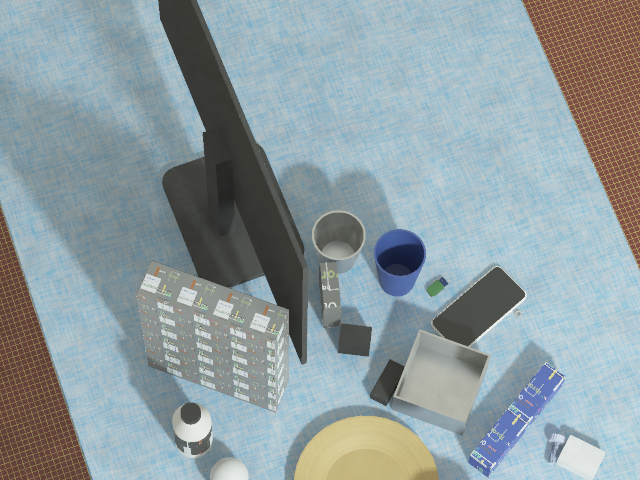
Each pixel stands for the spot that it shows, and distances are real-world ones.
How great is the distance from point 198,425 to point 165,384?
160 millimetres

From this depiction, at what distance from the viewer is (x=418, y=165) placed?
3746 mm

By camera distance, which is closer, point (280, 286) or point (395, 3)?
point (280, 286)

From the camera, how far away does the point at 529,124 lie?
148.65 inches

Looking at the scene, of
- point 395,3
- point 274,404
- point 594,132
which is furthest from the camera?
point 594,132

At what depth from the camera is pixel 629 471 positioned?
140.07 inches

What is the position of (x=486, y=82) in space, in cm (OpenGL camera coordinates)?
(26.6, 25.2, -380.3)

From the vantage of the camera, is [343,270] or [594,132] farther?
[594,132]

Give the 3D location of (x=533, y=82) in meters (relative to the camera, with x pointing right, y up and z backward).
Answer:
(0.342, 0.252, -3.804)

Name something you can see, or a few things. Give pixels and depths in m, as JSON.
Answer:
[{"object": "monitor", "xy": [233, 184], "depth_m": 3.533}, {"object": "block", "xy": [354, 340], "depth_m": 3.591}]

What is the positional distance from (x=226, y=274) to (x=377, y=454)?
1.206 ft

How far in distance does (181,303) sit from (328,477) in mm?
401

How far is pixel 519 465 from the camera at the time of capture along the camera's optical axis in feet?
11.68

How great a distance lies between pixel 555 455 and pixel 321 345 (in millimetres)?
393

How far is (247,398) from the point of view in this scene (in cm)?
357.4

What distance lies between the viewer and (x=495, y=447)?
352.4 centimetres

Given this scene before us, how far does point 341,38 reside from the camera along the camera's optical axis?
12.567ft

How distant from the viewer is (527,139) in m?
3.77
